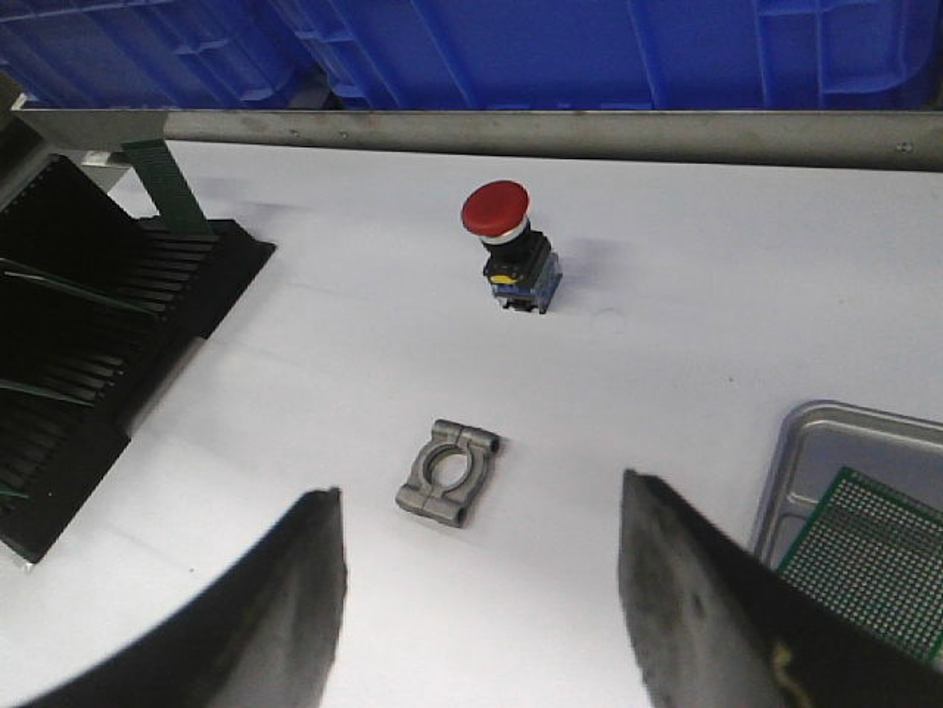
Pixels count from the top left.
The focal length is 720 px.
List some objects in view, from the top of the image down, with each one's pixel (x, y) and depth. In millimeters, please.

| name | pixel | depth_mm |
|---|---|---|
| blue plastic bin | [373, 53] | 520 |
| blue plastic bin | [64, 53] | 693 |
| small bottle with red cap | [522, 269] | 408 |
| gray plastic tray | [819, 438] | 329 |
| gray metal bracket | [420, 494] | 374 |
| green mesh sheet | [870, 552] | 294 |

